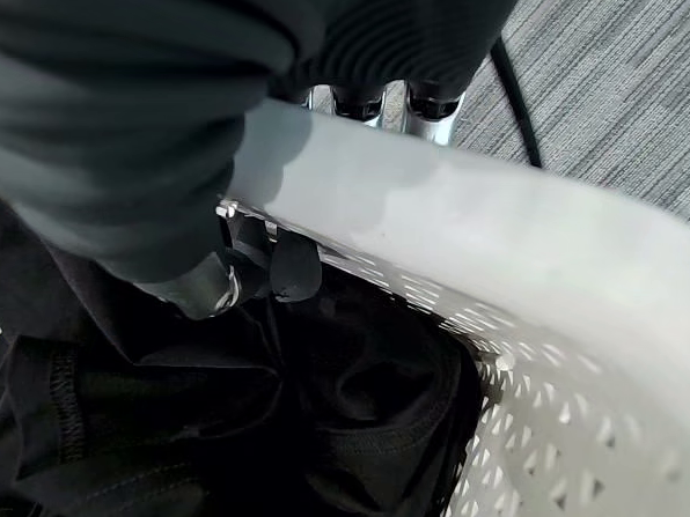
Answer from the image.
deeper of pixel (332, 386) and pixel (457, 90): pixel (332, 386)
estimated depth of pixel (536, 445): 0.099 m
pixel (533, 390) depth: 0.108 m
farther from lens, pixel (154, 508) or pixel (411, 12): pixel (154, 508)
true distance pixel (39, 441) to pixel (533, 390): 0.155 m
point-to-point distance pixel (154, 508)–pixel (411, 12): 0.144 m
pixel (39, 441) camera distance: 0.109 m
pixel (332, 386) distance from pixel (457, 90): 0.110 m
